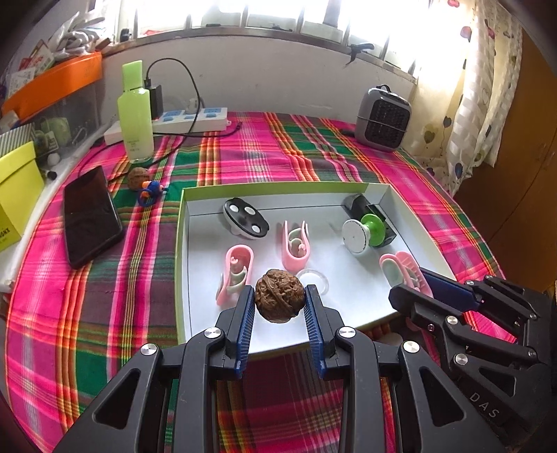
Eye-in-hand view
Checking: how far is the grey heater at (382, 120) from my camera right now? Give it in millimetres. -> 354
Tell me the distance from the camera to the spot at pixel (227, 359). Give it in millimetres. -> 68
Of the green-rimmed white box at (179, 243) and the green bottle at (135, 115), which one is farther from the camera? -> green bottle
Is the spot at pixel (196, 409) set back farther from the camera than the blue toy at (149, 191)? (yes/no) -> no
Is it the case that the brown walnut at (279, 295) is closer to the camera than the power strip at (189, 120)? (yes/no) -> yes
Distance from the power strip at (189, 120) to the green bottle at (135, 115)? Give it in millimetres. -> 121
